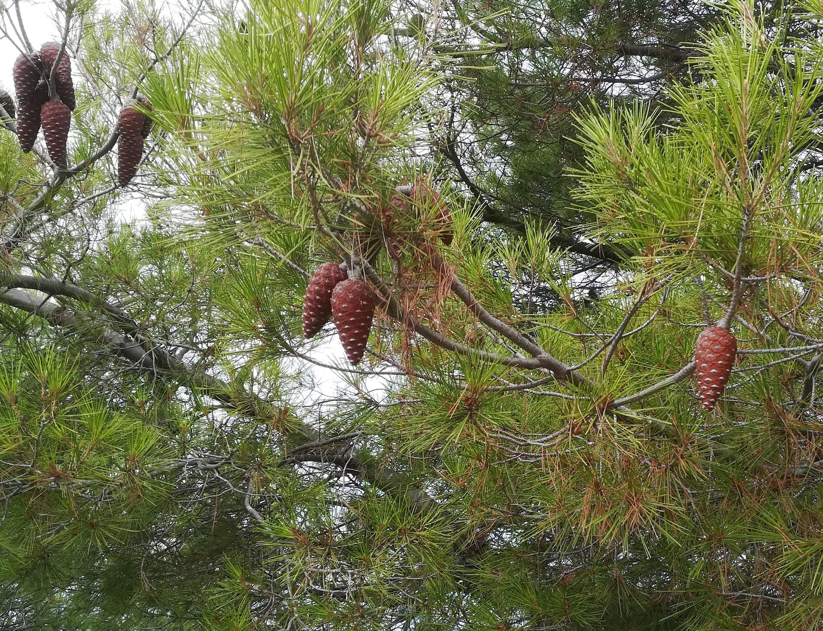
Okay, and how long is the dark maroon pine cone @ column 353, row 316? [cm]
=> 9.2
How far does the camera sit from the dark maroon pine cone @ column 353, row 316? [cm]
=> 119.8
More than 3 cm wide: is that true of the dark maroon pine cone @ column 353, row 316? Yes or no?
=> yes
